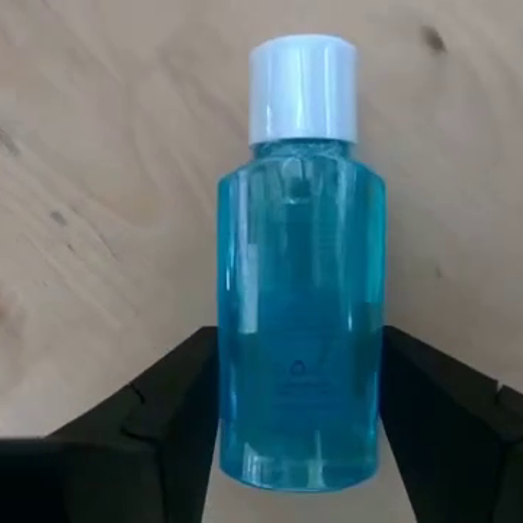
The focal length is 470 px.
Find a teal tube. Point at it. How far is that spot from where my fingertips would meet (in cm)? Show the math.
Where the fingertips would meet: at (296, 342), depth ≈ 10.9 cm
Teal tube: at (298, 320), depth ≈ 9.0 cm
Forward = object depth - fingertip depth = 9.0 - 10.9 = -1.9 cm
Right of the fingertips ≈ -0.1 cm
Down from the fingertips ≈ -0.8 cm
Distance = sqrt(forward^2 + right^2 + down^2) = sqrt((-1.9)^2 + (-0.1)^2 + (-0.8)^2) = 2.1 cm
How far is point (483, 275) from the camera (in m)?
0.10
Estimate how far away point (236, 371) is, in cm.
9.4
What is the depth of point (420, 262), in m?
0.10
